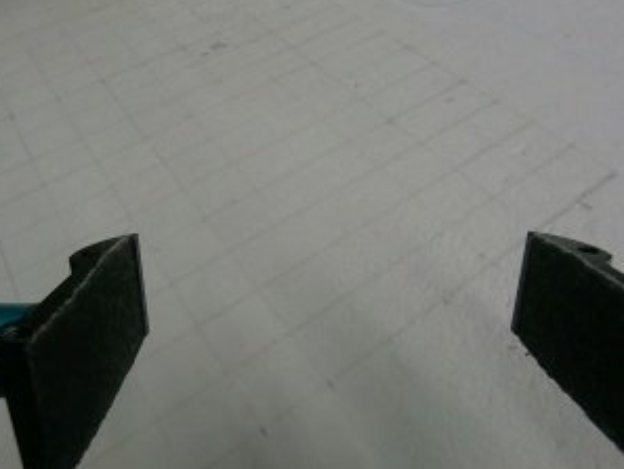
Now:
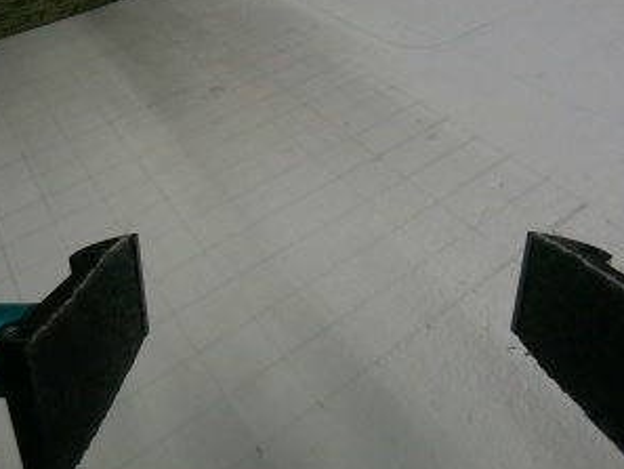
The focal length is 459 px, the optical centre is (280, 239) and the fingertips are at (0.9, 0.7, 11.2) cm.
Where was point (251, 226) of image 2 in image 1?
[254, 192]
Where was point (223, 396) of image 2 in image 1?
[225, 372]
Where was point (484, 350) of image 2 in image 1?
[505, 327]
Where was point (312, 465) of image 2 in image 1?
[320, 448]
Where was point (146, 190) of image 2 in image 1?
[141, 152]
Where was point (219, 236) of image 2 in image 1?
[220, 202]
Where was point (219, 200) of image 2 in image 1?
[220, 164]
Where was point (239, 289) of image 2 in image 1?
[242, 259]
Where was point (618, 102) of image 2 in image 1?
out of view
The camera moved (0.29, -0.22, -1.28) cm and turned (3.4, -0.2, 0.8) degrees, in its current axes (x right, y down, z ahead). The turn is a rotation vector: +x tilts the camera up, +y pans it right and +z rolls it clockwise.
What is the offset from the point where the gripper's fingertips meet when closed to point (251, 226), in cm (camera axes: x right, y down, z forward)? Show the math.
Match in image 1: (254, 192)
Lens distortion: small
Without the rotation = (254, 192) rotated by (-3.4, 0.2, -0.8) degrees = (255, 220)
Parallax in y = 220 − 226 = -6 px, too small to triangulate
Estimated depth ≈ 19.9 cm
Right of the camera = (x − centre x) × depth ÷ focal length = (251 − 280) × 19.9 ÷ 459 = -1.3 cm
Down from the camera = (y − centre y) × depth ÷ focal length = (226 − 239) × 19.9 ÷ 459 = -0.6 cm
Offset = (right, down, depth) − fingertips = (-1.3, -0.6, 19.9) − (0.9, 0.7, 11.2) = (-2.2, -1.3, 8.7) cm
Is that point where the fingertips would close? no
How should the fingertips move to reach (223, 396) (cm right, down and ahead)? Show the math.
Match in image 1: (225, 372)
Lens distortion: small
Without the rotation = (225, 372) rotated by (-3.4, 0.2, -0.8) degrees = (228, 403)
Parallax in y = 403 − 396 = 7 px, too small to triangulate
Estimated depth ≈ 15.0 cm
Right of the camera = (x − centre x) × depth ÷ focal length = (223 − 280) × 15.0 ÷ 459 = -1.9 cm
Down from the camera = (y − centre y) × depth ÷ focal length = (396 − 239) × 15.0 ÷ 459 = 5.1 cm
Offset = (right, down, depth) − fingertips = (-1.9, 5.1, 15.0) − (0.9, 0.7, 11.2) = (-2.8, 4.4, 3.8) cm
Is that point where the fingertips would close? no
